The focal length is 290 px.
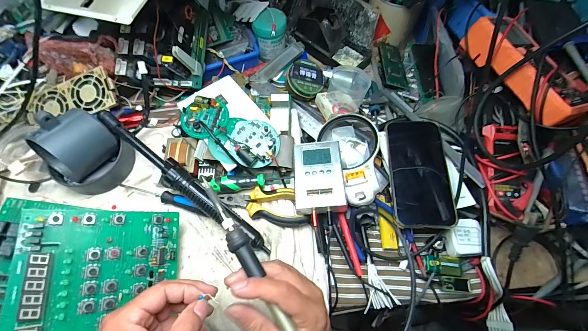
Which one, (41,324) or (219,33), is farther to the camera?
(219,33)

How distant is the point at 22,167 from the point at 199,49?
0.304 meters

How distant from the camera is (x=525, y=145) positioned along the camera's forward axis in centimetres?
35.9

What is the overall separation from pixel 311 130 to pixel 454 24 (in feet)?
1.045

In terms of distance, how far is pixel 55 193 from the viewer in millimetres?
436

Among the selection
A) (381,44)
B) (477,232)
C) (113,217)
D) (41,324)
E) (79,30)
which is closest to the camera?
(41,324)

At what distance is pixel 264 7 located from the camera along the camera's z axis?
1.666ft

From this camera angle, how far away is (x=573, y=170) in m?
0.392

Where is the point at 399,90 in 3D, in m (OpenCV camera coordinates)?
(0.187, -0.132, 0.506)

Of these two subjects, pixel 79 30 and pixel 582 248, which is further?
pixel 79 30

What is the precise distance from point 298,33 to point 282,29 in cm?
7.4

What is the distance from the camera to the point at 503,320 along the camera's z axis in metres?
0.406

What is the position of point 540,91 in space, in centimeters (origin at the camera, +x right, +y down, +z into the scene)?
(30.7, -9.2, 35.7)

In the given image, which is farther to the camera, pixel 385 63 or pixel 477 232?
pixel 385 63

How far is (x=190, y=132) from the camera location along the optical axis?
0.425 m

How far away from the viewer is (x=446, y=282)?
14.93 inches

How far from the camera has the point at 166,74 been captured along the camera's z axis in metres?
0.469

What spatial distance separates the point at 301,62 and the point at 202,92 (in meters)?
0.175

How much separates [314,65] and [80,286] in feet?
1.483

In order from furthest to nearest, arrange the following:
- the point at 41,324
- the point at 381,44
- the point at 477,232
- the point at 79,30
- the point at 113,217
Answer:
1. the point at 381,44
2. the point at 79,30
3. the point at 477,232
4. the point at 113,217
5. the point at 41,324

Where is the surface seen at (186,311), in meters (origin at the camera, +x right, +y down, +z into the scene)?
(-0.100, 0.135, 0.265)

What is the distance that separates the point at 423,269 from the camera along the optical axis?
39.4cm

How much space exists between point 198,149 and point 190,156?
1.7 centimetres
